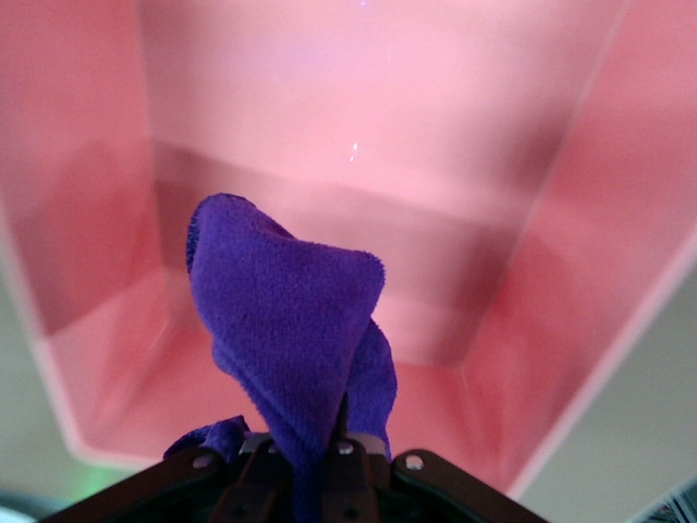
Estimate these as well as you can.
> Distance of the pink bin at (436,163) from the lens in cm? No need to be exact.
23 centimetres.
> i need the depth for the cloth at (290,316)
[cm] No need to be exact.
13 centimetres.
> Could you figure out which of point (180,351) and point (609,70) is farther away?
Point (180,351).
> Which one is closer up, point (197,352) or point (261,499)?
Point (261,499).
